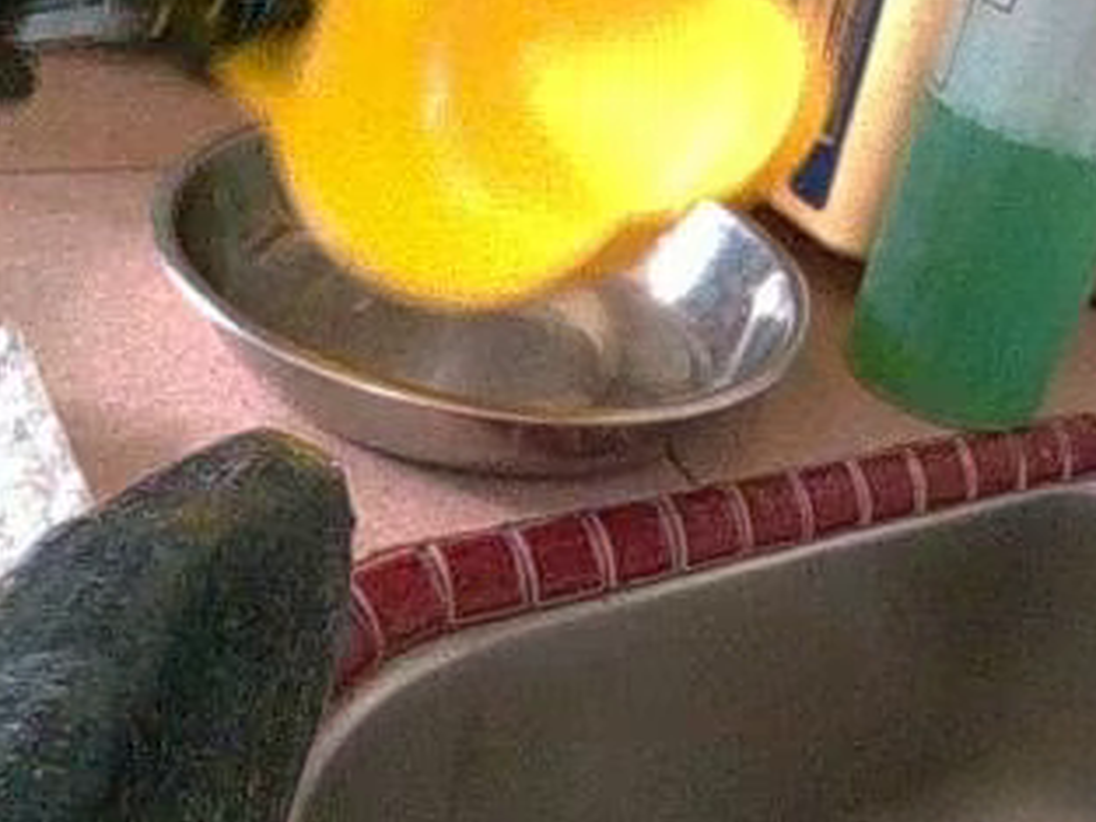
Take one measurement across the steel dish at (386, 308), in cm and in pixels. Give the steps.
True span ≈ 13.8 cm
Opposite edges: (169, 273), (784, 373)
Span in the image = √((784 - 169)² + (373 - 273)²) = 623 px
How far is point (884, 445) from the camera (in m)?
0.372
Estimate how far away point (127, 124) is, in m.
0.436
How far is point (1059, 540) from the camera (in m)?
0.400
